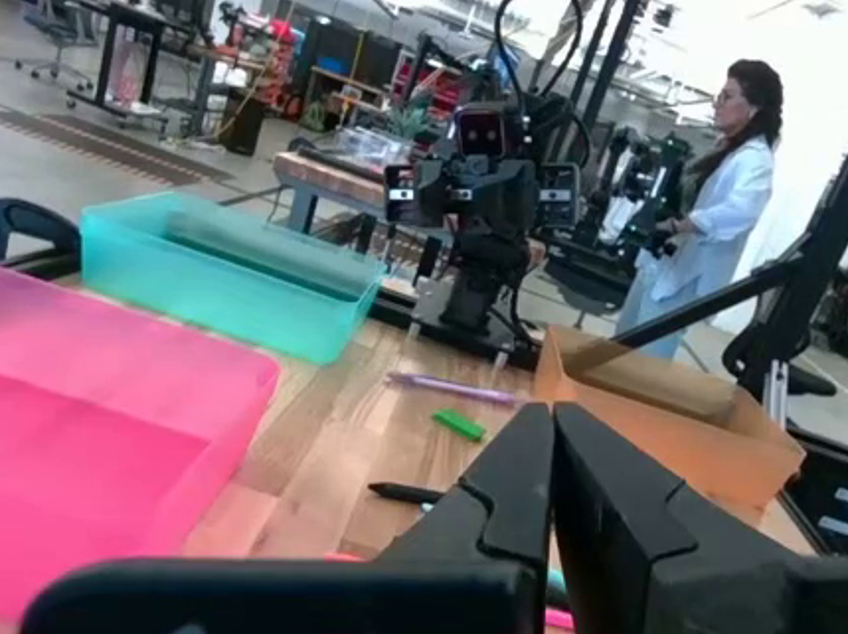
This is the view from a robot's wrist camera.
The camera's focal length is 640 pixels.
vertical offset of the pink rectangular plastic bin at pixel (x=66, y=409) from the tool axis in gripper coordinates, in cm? Down: 13.2 cm
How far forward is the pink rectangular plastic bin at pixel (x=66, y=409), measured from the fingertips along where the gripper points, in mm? 261 mm
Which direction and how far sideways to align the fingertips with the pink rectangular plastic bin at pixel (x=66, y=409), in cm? Left: 28.7 cm
